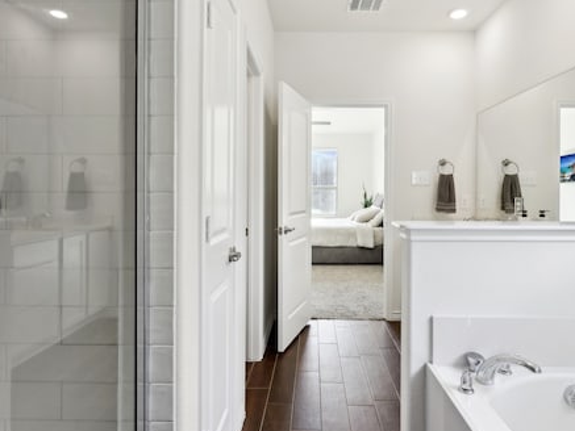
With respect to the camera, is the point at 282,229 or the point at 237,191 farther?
the point at 282,229

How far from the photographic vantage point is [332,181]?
30.7 ft

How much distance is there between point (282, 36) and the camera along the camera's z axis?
13.0ft

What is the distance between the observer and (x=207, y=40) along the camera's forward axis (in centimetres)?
151

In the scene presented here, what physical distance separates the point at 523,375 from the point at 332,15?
3.10 m

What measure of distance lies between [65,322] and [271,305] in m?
2.80

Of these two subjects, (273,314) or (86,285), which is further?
(273,314)

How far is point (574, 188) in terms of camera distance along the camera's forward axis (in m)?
2.36

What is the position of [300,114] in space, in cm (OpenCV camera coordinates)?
(11, -82, 350)

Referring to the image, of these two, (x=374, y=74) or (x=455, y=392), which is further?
(x=374, y=74)

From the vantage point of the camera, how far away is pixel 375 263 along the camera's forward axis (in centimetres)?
649

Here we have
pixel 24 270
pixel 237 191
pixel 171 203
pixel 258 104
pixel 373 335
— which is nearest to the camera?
pixel 24 270

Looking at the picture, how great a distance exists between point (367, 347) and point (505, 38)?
262cm

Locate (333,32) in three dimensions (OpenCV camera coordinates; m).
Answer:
(0.43, -1.68, 3.91)

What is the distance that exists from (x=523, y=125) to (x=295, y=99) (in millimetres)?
1685

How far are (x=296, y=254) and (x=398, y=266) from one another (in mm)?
1056

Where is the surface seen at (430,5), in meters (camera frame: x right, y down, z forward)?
(1.16, -1.69, 3.39)

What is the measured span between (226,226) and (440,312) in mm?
933

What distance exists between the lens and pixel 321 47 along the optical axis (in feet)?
12.9

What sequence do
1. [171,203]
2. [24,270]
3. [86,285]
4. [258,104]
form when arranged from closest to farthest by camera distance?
[24,270] < [86,285] < [171,203] < [258,104]

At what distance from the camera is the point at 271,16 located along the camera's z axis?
366cm

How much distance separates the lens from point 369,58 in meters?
3.93

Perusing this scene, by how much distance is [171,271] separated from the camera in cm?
130
